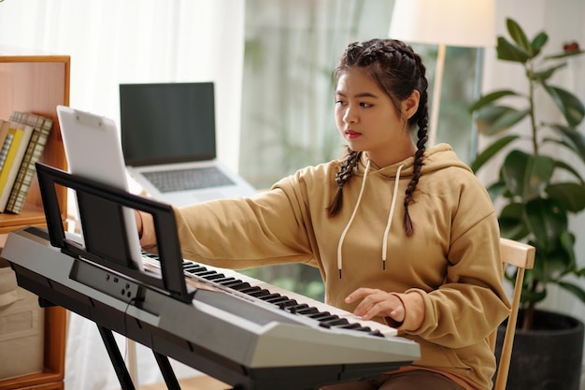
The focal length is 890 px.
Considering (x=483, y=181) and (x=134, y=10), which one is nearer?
(x=134, y=10)

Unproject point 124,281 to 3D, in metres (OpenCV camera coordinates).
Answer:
(-0.29, 0.15, 1.52)

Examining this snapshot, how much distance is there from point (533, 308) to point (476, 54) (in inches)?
45.5

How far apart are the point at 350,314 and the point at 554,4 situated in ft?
8.28

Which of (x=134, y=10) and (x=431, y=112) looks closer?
(x=134, y=10)

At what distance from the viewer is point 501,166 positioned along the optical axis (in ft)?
11.6

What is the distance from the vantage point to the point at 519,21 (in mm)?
3680

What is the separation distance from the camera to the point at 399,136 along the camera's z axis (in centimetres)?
187

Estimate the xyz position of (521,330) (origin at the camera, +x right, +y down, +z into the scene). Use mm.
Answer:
(817, 482, 3164)

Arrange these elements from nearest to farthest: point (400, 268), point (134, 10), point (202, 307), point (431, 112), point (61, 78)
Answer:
point (202, 307), point (400, 268), point (61, 78), point (134, 10), point (431, 112)

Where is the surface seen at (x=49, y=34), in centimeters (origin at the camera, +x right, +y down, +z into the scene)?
(-76, -50, 278)

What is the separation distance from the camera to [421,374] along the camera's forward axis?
68.7 inches

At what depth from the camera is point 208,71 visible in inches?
124

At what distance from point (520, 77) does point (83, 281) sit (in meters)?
2.59

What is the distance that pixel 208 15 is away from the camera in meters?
3.11

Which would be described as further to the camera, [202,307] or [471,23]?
[471,23]

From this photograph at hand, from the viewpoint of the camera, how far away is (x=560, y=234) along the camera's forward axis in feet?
10.3

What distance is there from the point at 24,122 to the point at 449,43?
1.48 m

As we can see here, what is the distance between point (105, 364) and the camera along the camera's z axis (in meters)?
3.08

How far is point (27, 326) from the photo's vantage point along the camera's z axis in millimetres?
2303

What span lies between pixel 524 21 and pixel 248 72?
1194 mm

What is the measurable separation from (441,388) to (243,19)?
1846 millimetres

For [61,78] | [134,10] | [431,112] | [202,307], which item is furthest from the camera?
[431,112]
